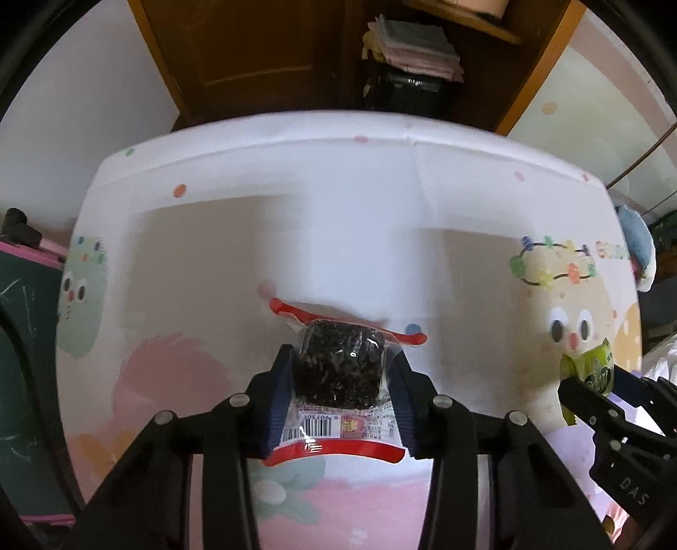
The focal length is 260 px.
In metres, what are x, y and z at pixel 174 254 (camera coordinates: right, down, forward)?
(-0.112, -0.023, 0.154)

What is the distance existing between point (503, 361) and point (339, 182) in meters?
0.164

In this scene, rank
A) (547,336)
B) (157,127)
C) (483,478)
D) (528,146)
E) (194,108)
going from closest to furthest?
(483,478) < (547,336) < (528,146) < (157,127) < (194,108)

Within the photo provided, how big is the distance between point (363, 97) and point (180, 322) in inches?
41.89

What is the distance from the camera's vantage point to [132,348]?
5.43 inches

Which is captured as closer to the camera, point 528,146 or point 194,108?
point 528,146

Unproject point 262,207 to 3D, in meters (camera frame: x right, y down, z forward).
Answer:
(-0.049, -0.052, 0.162)

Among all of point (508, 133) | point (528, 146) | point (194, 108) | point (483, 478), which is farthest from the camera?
point (194, 108)

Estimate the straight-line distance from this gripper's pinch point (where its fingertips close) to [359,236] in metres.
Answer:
0.073

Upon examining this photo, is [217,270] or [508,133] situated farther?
[508,133]

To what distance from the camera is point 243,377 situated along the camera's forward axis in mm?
137

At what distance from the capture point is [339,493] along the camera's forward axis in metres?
0.121

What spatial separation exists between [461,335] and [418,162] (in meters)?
0.129

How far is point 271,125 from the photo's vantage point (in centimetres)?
18.2

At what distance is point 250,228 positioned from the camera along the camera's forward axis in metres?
0.159

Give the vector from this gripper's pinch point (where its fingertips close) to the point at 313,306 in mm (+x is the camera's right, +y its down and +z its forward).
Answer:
(-13, -23, 17)

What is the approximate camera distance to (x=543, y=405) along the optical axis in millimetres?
132

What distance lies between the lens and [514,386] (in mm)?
136

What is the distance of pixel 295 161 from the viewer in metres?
0.172

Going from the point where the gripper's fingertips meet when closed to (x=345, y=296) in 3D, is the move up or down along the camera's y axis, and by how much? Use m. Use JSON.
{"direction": "up", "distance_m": 0.029}

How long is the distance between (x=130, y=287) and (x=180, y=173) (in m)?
0.100

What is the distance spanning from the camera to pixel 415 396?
0.257 ft

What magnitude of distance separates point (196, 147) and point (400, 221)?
0.181 meters

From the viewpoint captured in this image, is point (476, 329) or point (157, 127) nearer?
point (476, 329)

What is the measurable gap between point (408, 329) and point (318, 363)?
0.209 ft

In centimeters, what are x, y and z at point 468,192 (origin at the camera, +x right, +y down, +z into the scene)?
(10.0, -7.2, 17.0)

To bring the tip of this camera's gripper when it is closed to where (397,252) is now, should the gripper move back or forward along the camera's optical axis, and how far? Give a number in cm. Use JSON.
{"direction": "forward", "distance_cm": 2.6}
